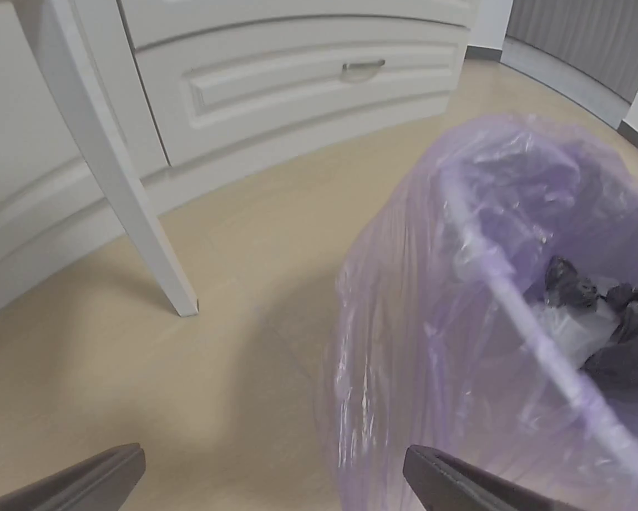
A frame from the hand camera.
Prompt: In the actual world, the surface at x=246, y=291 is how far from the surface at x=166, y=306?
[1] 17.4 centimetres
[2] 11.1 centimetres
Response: [2] 11.1 centimetres

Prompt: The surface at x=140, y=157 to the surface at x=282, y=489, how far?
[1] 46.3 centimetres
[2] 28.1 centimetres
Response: [1] 46.3 centimetres

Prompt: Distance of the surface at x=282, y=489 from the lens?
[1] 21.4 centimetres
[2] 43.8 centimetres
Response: [1] 21.4 centimetres

